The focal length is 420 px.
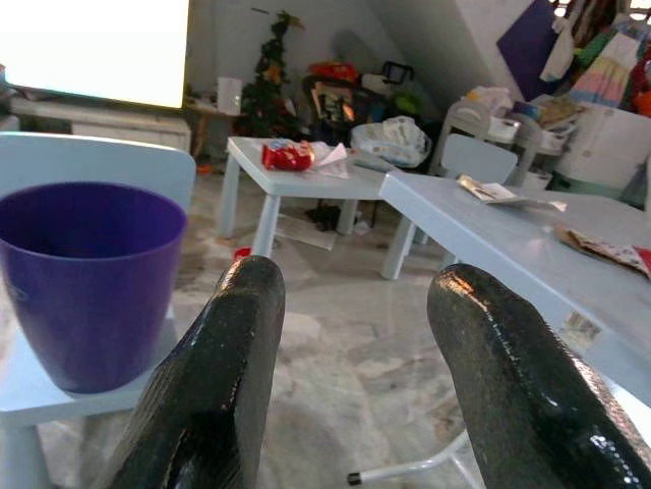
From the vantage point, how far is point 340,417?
113.3 cm

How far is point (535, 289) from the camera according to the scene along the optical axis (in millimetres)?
447

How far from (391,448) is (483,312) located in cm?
114.2

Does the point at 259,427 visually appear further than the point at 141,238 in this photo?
No

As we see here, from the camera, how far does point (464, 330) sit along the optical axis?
0.08 m

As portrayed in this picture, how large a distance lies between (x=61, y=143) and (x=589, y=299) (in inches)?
36.79

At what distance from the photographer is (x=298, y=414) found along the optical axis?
1.11m

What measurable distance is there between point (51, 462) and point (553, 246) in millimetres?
1048

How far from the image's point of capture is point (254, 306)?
0.07m

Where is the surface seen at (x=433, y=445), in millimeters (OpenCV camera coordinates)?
(284, 553, 1120)

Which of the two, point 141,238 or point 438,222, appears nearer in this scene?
point 438,222

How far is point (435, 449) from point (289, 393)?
1.395 ft

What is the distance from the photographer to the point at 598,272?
20.47 inches

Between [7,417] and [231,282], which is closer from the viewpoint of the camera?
[231,282]

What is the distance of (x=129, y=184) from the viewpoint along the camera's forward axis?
872 millimetres

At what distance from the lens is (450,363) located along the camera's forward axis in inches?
3.44

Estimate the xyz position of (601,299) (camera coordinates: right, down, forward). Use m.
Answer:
(0.294, 0.061, 0.445)

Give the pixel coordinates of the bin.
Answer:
[86,276]
